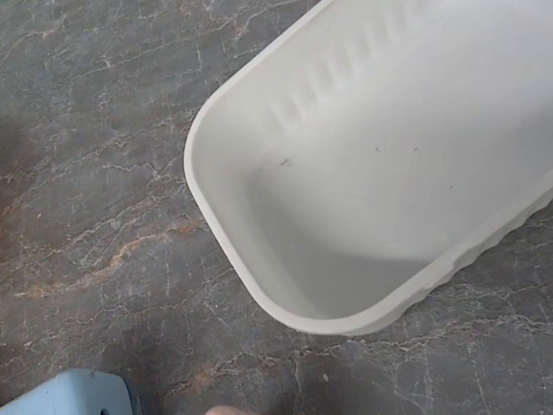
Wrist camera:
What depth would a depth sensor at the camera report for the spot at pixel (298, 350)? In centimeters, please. 29.3 cm.
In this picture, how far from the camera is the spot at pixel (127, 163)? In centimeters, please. 39.5 cm.
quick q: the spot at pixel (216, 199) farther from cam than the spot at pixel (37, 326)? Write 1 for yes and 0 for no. 0
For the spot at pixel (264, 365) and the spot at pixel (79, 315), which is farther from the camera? The spot at pixel (79, 315).
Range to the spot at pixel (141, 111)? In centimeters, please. 41.3 cm.
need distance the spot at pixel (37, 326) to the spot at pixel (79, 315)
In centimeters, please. 3.9 cm.
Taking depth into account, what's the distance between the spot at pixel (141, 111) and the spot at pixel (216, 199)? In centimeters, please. 16.3 cm.
